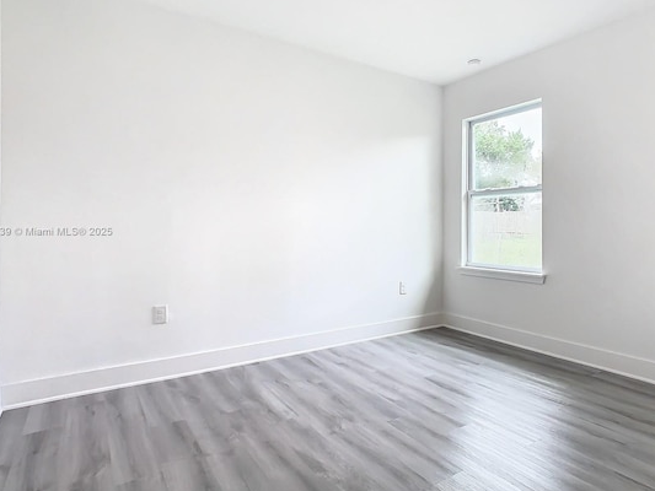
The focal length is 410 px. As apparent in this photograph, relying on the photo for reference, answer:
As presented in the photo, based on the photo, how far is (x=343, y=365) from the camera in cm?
313

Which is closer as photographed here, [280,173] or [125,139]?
[125,139]

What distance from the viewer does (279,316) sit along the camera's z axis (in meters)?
3.35

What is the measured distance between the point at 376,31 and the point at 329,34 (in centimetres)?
36

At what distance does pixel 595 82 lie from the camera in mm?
2929

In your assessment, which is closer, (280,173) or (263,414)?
(263,414)

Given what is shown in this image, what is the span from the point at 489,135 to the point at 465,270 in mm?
1332

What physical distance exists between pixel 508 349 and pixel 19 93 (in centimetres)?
389

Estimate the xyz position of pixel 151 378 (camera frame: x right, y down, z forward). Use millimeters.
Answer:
(-1166, 885, 2839)

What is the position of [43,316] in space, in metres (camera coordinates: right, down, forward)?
(-1.67, 0.41, 2.54)

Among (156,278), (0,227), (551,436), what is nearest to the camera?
(551,436)

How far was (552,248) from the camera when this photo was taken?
328 cm

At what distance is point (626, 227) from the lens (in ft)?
9.20

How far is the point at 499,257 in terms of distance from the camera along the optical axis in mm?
3776

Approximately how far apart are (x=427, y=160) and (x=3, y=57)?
3.37 m

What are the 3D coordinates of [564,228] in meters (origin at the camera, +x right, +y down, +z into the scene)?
(1.89, -0.13, 3.18)

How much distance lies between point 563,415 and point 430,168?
262 cm

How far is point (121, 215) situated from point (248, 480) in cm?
184

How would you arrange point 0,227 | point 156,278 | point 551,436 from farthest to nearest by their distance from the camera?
1. point 156,278
2. point 0,227
3. point 551,436

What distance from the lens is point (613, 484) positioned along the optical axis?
64.3 inches

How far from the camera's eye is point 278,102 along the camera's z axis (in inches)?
129

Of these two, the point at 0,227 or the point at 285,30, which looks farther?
the point at 285,30

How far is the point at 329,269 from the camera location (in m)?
3.59
